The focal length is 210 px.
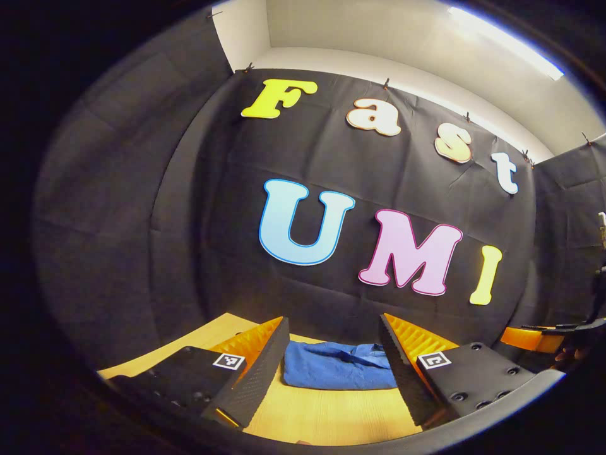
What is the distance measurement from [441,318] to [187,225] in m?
1.113

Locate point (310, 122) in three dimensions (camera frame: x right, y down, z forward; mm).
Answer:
(15, -494, 740)

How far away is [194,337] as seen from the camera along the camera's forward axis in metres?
0.480

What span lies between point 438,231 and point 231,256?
0.796 metres

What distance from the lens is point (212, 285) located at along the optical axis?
726mm

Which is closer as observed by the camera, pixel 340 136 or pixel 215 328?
pixel 215 328

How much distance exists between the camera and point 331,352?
0.560m

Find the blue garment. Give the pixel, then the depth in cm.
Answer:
(338, 373), 44.1 cm

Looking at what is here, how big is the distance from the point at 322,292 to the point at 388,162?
0.621 metres

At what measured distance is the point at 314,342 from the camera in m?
0.647

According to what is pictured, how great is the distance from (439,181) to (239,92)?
3.520 ft

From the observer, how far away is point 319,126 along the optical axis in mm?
737

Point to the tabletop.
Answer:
(332, 414)

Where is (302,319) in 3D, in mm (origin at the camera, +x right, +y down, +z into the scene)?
(-11, 387, 681)

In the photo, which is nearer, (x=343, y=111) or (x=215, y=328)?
(x=215, y=328)

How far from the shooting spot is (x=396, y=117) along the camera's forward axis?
28.75 inches

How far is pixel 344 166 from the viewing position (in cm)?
71.6

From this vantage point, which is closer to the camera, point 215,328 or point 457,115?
point 215,328

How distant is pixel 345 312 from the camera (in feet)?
2.210
